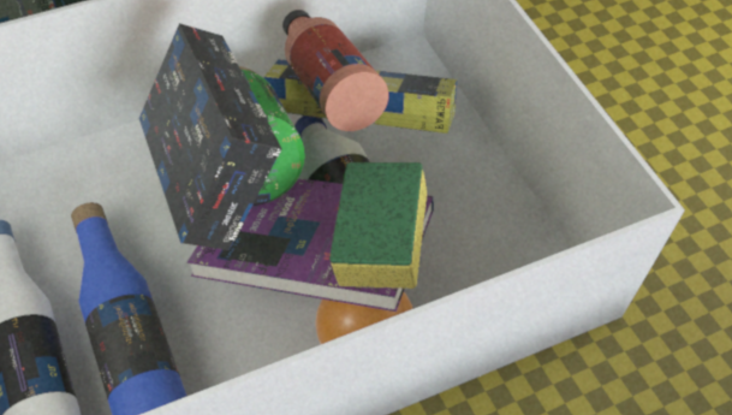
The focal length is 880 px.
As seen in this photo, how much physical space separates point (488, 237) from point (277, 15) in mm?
308

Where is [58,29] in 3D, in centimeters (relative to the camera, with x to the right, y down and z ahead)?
(-27.9, -16.1, 78.5)

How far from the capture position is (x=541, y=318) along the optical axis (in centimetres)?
72.6

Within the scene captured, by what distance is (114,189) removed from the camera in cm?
86.7

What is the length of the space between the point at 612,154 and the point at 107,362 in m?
0.45

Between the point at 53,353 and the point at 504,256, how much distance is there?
1.357 ft

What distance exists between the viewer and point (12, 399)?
67.8 cm

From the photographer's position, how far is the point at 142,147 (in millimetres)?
899

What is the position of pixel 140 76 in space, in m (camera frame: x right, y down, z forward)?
(-0.227, -0.131, 0.873)

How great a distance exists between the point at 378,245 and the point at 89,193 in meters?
0.34

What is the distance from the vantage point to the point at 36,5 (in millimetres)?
1197

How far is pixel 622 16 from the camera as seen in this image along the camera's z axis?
1.05 m

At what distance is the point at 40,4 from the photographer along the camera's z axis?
119.9cm

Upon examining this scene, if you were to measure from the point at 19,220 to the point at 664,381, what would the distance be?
0.61 m

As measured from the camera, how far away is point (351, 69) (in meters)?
0.75

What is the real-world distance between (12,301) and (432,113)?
407 millimetres

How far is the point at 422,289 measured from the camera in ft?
2.68

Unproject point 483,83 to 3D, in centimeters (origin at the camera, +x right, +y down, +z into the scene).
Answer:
(12.1, -12.7, 90.7)
